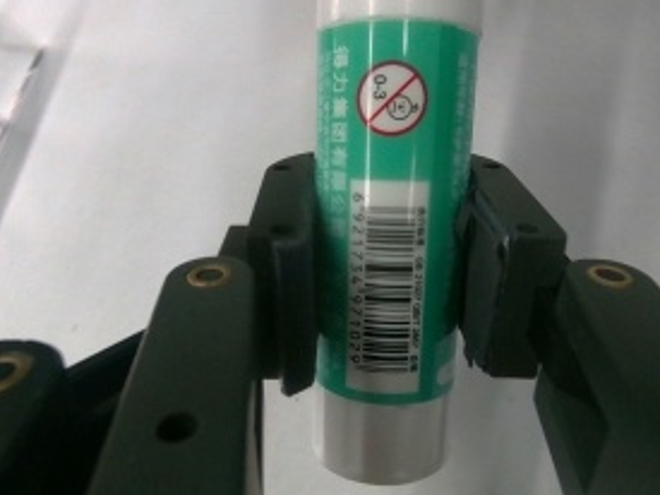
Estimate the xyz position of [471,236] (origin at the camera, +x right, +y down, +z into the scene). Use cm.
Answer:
(2.5, -0.2, 9.2)

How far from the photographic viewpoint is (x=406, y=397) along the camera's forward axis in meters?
0.093

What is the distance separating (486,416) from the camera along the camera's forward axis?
0.128 m

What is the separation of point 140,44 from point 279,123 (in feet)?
0.290

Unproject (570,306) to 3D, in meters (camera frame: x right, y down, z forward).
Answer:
(0.035, 0.008, 0.074)

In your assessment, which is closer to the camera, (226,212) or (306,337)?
(306,337)

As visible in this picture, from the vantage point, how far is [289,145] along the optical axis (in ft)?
0.581

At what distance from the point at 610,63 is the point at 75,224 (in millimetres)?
195

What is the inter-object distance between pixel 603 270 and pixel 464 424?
0.217 ft

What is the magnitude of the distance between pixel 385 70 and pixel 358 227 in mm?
26

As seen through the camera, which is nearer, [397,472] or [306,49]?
[397,472]

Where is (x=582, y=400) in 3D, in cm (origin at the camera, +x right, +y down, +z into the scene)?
(3.4, 2.0, 6.8)

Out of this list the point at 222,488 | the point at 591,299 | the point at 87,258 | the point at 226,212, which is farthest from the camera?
the point at 87,258

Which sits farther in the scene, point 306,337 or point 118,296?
point 118,296

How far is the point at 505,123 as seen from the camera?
0.485 ft

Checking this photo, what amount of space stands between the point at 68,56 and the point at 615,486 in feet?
0.875

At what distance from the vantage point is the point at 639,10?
0.141 meters

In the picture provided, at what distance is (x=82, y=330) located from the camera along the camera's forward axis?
19.1cm

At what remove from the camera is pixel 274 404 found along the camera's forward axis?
6.00 inches

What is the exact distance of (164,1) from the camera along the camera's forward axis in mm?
226

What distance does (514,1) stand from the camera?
158mm

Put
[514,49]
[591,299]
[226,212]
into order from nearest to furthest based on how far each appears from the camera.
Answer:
[591,299] < [514,49] < [226,212]

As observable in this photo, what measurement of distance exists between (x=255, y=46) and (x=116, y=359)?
0.152 metres
